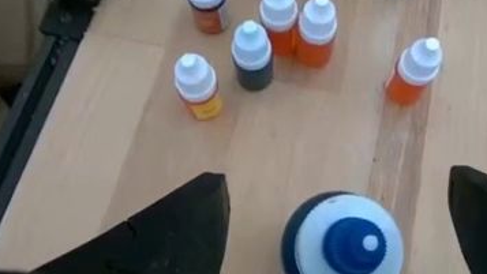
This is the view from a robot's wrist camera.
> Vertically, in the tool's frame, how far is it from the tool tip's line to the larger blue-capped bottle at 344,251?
down 1.4 cm
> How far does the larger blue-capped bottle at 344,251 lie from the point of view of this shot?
around 10.6 cm
